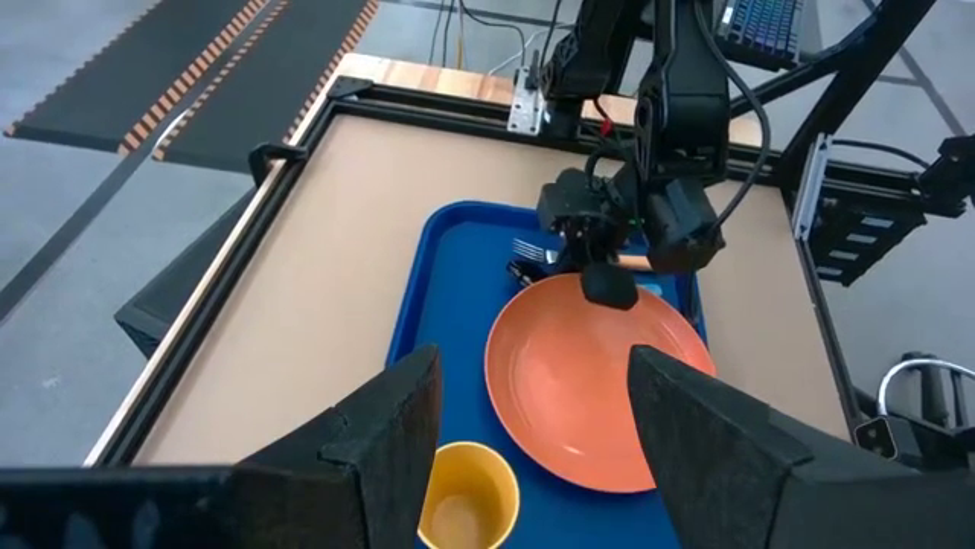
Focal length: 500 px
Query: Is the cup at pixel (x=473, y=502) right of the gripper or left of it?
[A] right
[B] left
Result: B
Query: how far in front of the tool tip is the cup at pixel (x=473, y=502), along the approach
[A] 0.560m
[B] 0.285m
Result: B
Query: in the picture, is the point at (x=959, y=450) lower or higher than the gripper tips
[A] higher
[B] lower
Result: B
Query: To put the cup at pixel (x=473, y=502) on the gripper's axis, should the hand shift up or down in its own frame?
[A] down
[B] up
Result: A
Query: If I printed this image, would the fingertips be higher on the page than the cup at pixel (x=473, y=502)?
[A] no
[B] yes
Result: B
